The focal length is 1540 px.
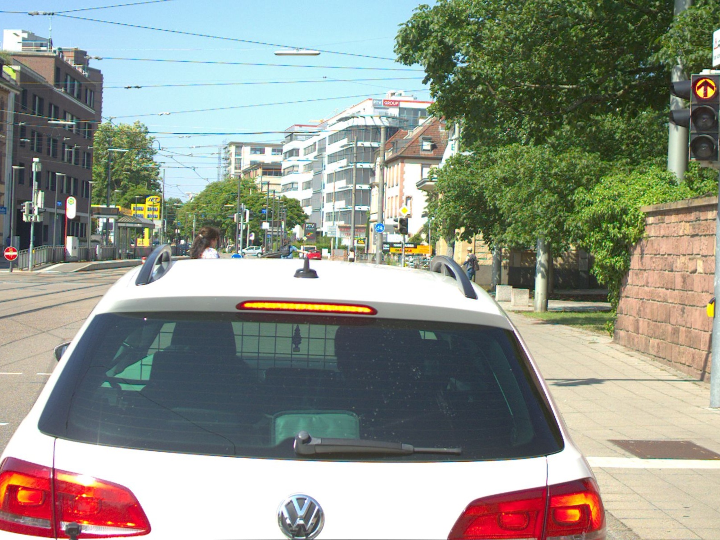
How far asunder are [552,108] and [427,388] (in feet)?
85.0

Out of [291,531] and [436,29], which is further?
[436,29]

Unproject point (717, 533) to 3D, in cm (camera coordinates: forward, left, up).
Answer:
(797, -184, -135)

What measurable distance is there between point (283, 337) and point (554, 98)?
2583 cm

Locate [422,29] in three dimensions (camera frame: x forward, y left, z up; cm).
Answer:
(2781, -113, 432)

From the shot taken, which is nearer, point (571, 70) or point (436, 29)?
point (571, 70)

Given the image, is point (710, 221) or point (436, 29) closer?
point (710, 221)

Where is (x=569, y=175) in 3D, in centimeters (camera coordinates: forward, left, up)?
(3883, -527, 235)

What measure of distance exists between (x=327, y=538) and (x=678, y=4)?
23.6m

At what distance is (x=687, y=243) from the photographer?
19573mm

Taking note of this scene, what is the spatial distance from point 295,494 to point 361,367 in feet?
1.10

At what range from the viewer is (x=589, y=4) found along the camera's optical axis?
23.7 meters

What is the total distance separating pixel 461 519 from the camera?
3645 mm

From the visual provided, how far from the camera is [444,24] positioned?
2786 centimetres

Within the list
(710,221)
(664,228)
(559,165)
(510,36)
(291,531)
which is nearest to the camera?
(291,531)

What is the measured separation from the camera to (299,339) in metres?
3.84

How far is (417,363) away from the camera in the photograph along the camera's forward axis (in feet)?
12.7

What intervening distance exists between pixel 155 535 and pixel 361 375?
62cm

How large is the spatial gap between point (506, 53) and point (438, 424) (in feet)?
75.7

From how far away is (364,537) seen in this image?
359 centimetres

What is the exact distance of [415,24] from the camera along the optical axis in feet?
91.2

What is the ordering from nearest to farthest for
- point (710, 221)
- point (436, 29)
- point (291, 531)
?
point (291, 531) < point (710, 221) < point (436, 29)

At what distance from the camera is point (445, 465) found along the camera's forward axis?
375 centimetres
